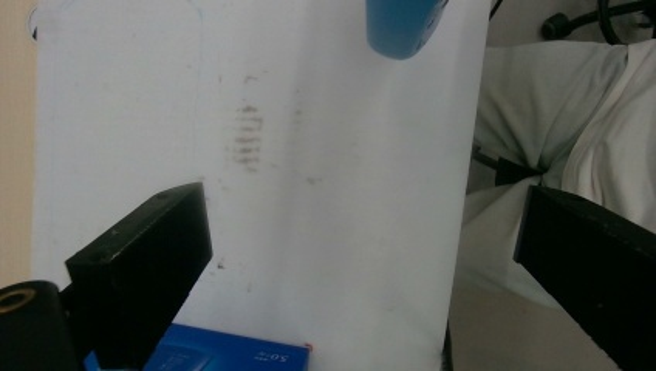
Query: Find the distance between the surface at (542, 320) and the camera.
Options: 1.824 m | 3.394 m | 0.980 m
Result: 0.980 m
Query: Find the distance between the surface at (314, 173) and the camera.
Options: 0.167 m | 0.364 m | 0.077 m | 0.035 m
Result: 0.364 m
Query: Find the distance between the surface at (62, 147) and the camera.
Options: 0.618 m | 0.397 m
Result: 0.397 m
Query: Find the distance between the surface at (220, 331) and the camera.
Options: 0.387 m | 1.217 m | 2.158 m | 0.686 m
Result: 0.387 m
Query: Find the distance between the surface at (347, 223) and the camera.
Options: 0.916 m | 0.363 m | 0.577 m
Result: 0.363 m
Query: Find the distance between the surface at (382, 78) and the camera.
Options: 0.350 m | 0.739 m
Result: 0.350 m
